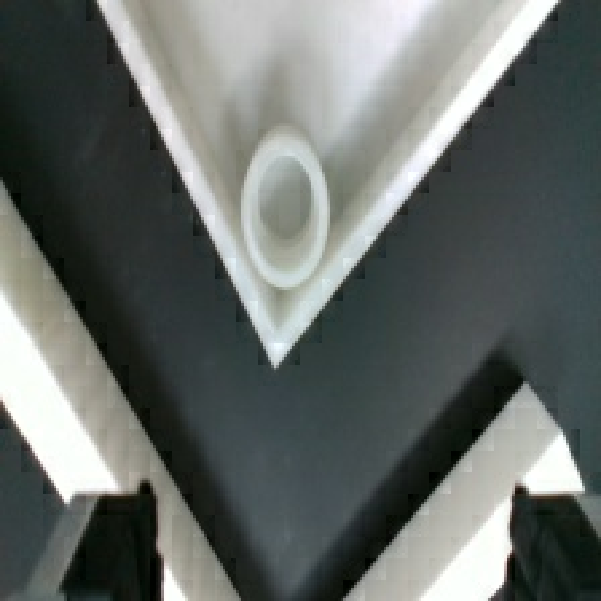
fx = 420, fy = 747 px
The estimated depth of the spot at pixel (406, 454) from the camera is 206 millimetres.
The spot at pixel (382, 304) has a depth from the camera of 193 millimetres.
The range from the camera to the spot at pixel (403, 81) is 177 millimetres.
The camera is separated from the spot at pixel (470, 328) by 196 millimetres.
